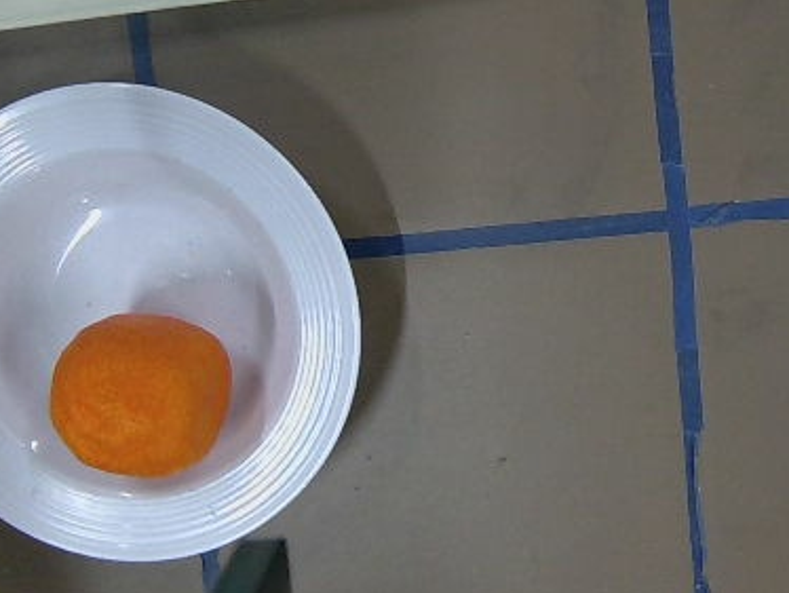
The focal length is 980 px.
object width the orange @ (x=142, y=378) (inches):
2.9
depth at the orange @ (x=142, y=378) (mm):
415
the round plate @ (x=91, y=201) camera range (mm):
462
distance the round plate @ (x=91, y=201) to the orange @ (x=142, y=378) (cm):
9.8
